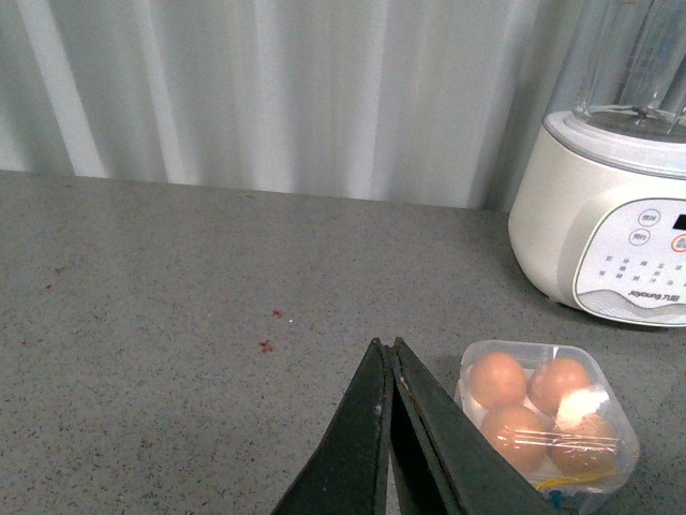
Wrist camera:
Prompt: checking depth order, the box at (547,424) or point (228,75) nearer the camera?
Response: the box at (547,424)

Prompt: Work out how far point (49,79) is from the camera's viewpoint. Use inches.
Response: 24.3 in

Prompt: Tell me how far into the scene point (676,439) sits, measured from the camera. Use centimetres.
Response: 33.3 cm

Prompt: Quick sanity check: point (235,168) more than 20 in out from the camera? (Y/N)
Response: Y

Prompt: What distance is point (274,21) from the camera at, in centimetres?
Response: 55.5 cm

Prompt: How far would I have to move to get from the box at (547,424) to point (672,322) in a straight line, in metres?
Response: 0.232 m

